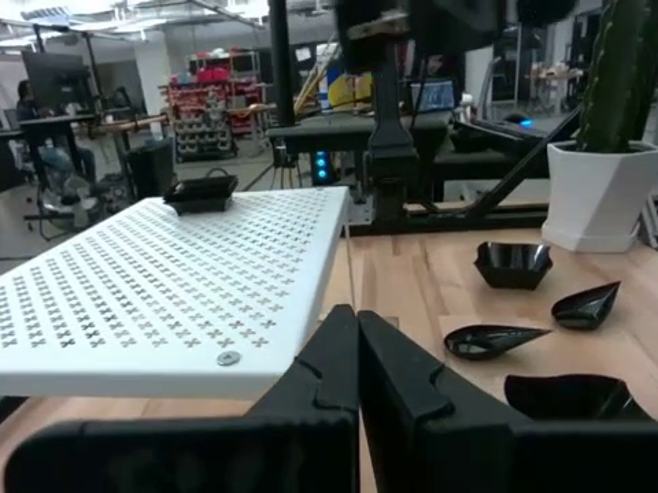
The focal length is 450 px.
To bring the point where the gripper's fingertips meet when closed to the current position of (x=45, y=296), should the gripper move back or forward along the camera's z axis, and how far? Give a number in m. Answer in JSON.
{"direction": "forward", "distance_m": 0.147}

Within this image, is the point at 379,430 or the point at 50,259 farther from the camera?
the point at 50,259

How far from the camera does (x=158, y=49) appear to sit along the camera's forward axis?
4208 millimetres

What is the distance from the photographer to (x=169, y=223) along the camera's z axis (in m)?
0.378

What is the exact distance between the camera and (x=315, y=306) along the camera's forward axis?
0.771ft

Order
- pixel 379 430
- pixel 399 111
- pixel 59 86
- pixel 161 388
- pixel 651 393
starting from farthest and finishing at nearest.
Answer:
1. pixel 59 86
2. pixel 399 111
3. pixel 651 393
4. pixel 161 388
5. pixel 379 430

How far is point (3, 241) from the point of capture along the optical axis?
112.68 inches

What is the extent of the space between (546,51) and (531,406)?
149.15 inches

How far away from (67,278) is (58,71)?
4031 millimetres

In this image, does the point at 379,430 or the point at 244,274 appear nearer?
the point at 379,430

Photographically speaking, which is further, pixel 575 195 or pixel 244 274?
pixel 575 195

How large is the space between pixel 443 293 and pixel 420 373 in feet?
1.647

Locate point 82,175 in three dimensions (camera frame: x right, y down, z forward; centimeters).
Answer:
(-200.8, -57.5, 356.6)

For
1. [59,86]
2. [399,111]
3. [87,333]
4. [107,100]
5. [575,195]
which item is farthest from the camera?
[107,100]

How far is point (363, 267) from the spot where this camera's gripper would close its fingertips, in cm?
53.2

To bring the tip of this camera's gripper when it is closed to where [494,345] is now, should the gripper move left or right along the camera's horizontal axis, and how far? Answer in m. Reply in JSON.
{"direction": "right", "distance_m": 0.151}

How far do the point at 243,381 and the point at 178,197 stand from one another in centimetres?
27.4

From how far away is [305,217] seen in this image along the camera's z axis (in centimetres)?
37.2

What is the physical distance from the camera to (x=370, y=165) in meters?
0.731

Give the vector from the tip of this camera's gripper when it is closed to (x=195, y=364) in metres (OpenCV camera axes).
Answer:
(-0.063, 0.029, 0.073)

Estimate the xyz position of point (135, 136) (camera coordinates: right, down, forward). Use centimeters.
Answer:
(-176.7, -100.4, 399.9)

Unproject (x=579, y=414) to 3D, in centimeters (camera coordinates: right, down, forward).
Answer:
(18.1, 12.1, 32.0)

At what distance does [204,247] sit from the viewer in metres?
0.319

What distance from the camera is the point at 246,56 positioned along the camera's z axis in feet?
13.697

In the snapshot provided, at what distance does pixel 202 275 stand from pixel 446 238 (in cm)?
51.3

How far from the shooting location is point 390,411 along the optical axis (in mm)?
73

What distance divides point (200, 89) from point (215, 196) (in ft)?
13.638
